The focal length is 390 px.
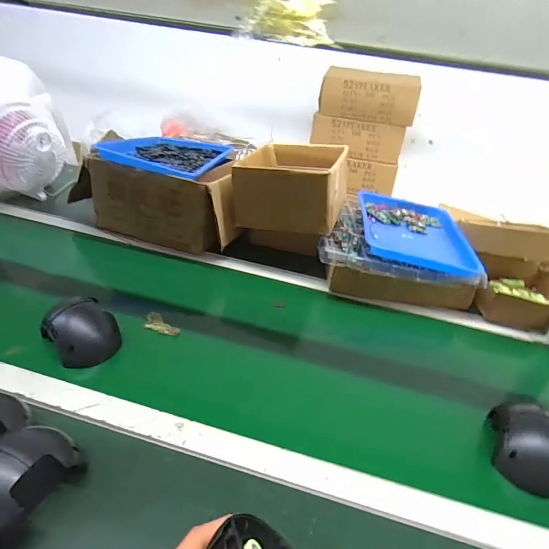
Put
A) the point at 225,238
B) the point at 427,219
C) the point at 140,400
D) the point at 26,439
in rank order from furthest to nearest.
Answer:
1. the point at 427,219
2. the point at 225,238
3. the point at 140,400
4. the point at 26,439

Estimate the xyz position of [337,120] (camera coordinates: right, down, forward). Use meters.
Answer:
(0.322, -0.782, 1.967)

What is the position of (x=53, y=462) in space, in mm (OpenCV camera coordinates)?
(-227, 193, 399)

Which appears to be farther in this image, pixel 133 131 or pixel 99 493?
pixel 133 131

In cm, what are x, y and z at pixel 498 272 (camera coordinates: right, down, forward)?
(57.4, -0.5, 99.3)

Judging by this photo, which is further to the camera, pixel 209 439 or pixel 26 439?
pixel 209 439

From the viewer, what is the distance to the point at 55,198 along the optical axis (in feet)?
3.64

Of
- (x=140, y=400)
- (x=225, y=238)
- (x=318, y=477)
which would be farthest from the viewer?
(x=225, y=238)

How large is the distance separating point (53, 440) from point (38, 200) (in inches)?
33.92

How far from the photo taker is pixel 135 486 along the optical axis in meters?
0.44

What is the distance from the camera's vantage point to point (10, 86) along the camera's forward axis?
1.31 metres

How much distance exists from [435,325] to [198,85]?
6.328ft

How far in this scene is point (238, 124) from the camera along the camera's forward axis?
7.628 feet

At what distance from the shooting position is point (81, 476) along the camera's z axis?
1.395 feet

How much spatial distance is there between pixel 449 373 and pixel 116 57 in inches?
81.16

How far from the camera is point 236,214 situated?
880 mm

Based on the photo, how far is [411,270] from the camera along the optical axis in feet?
2.61

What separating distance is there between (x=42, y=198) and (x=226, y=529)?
104.2cm

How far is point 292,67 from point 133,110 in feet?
3.00

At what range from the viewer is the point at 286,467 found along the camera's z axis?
474 mm

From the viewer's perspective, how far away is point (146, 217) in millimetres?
919

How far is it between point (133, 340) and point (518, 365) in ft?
2.57

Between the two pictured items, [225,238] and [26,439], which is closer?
[26,439]
